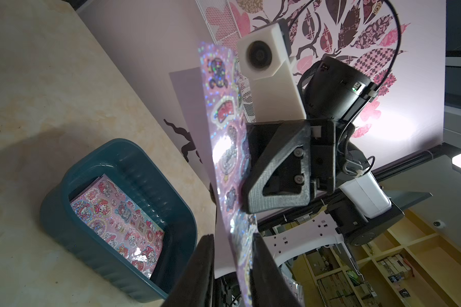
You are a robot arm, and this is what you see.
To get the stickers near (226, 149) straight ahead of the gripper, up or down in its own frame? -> up
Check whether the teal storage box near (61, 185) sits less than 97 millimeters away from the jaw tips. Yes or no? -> No.
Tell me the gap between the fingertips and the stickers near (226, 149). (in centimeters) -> 5.0
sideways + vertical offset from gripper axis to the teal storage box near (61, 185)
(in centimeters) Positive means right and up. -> -18.3, -3.1
